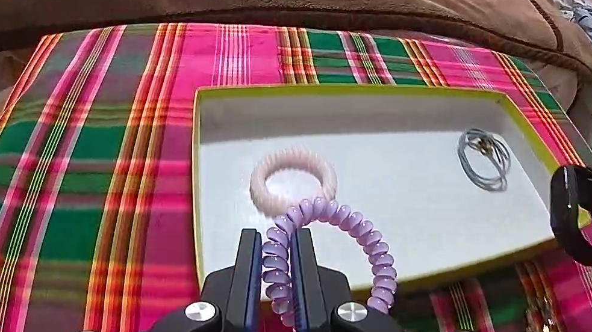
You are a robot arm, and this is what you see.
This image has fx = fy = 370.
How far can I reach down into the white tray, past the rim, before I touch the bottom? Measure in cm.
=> 3
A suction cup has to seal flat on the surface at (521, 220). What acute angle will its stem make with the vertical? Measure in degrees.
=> 1
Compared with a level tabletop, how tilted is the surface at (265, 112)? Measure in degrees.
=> 66
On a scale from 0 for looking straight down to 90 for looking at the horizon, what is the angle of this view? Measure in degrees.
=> 41
